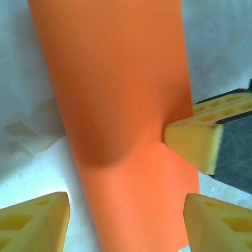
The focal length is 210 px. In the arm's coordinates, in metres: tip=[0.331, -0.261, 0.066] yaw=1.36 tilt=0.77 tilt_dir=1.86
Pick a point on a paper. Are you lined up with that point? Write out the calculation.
Paper: pixel (118, 78)
Going straight down, the gripper lands at: (83, 178)
Error right in the picture ≈ 0.014 m
Error up in the picture ≈ 0.059 m
Picture right, in the arm's axes = (cos(yaw), sin(yaw)) = (cos(1.36), sin(1.36)) = (0.209, 0.978)
Picture up, in the arm's axes = (-sin(yaw), cos(yaw)) = (-0.978, 0.209)
Move = error right × picture right + error up × picture up = 0.014 × (0.209, 0.978) + 0.059 × (-0.978, 0.209) = (-0.055, 0.026) m
Goal = tip + move = (0.331, -0.261) + (-0.055, 0.026) = (0.276, -0.235) m
Length of the move = √((-0.055)² + 0.026²) = 0.061 m
Lined up (within 0.02 m)? 0.061 ≥ 0.02, so no
